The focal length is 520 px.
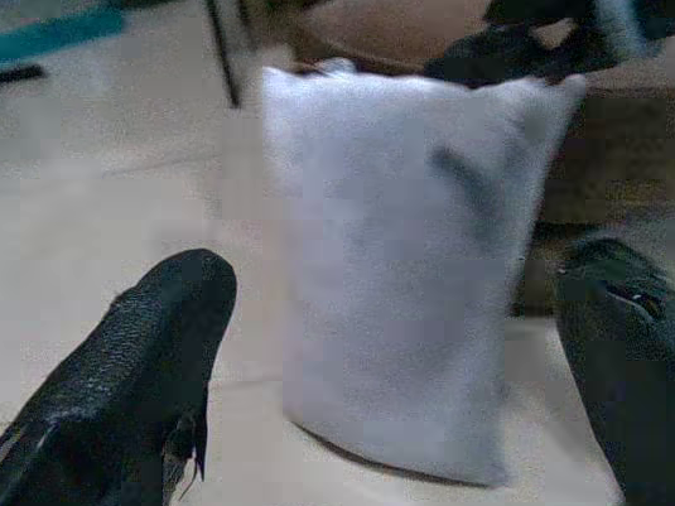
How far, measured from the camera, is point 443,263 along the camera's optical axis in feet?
1.374

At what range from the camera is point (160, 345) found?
69 millimetres

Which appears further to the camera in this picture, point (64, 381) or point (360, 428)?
point (360, 428)

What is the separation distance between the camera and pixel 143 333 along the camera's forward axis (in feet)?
0.224

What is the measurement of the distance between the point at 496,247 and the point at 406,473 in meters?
0.300

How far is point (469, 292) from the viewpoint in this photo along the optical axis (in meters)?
0.430

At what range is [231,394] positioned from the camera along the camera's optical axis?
667 millimetres

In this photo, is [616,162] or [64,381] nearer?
[64,381]

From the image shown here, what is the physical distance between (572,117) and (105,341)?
1.445 ft

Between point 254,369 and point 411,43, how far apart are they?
17.58 inches

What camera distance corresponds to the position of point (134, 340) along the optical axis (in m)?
0.067

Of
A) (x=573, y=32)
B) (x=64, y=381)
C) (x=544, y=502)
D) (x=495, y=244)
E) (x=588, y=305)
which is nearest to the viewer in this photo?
(x=64, y=381)

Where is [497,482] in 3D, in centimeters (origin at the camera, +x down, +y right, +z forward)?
(24.7, 17.3, 55.4)

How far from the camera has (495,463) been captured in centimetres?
54.1

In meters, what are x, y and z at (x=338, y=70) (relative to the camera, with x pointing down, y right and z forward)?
(-0.164, 0.001, 0.457)

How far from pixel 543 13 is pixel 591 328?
0.754ft

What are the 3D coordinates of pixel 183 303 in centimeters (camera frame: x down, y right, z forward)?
(0.7, -2.3, 7.7)

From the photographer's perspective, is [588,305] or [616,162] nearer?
[588,305]

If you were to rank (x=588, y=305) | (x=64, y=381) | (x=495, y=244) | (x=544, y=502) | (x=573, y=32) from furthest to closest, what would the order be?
1. (x=544, y=502)
2. (x=495, y=244)
3. (x=573, y=32)
4. (x=588, y=305)
5. (x=64, y=381)

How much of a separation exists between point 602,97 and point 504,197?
12.2 centimetres

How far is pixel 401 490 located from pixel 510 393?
180mm

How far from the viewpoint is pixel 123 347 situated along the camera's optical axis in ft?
0.217

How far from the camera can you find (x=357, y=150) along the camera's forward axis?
0.414m
